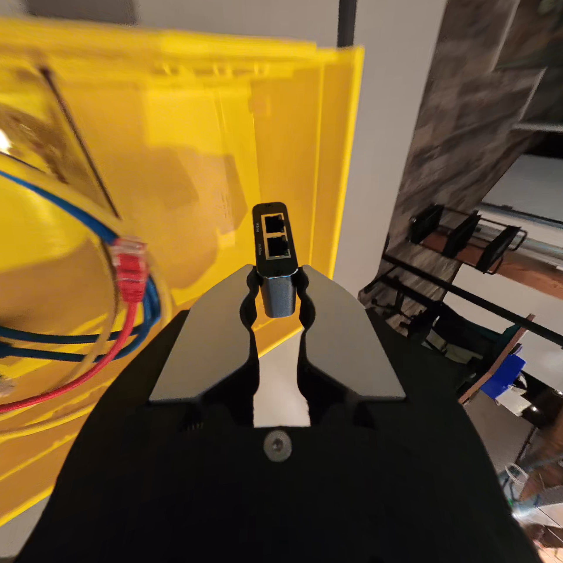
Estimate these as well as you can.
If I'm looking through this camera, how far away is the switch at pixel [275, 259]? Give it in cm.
about 12.1 cm

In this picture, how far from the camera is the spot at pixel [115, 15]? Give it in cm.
about 13.6 cm

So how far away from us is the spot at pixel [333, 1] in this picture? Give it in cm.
about 20.3 cm

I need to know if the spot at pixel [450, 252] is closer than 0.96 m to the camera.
no

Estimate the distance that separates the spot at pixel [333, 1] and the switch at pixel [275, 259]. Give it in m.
about 0.248 m

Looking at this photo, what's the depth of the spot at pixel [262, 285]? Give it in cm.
about 12.5 cm

